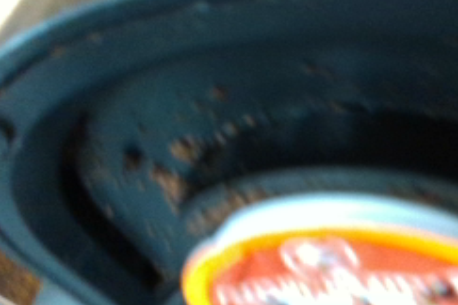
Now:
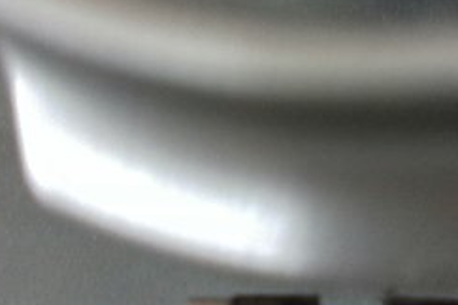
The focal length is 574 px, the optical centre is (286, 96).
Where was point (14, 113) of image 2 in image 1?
out of view
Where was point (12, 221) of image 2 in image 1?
out of view
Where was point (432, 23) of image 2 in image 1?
out of view
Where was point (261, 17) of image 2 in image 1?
out of view
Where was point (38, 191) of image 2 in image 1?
out of view
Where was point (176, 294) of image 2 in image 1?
out of view
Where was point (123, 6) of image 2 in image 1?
out of view
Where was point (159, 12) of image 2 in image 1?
out of view
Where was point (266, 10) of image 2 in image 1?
out of view
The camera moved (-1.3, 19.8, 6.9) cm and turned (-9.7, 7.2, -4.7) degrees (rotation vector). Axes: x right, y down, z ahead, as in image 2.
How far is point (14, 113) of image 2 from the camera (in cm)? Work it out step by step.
Match in image 1: out of view, so can't triangulate
Depth ≈ 30.5 cm
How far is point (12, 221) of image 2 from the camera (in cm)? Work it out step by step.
Match in image 1: out of view, so can't triangulate
Depth ≈ 27.2 cm
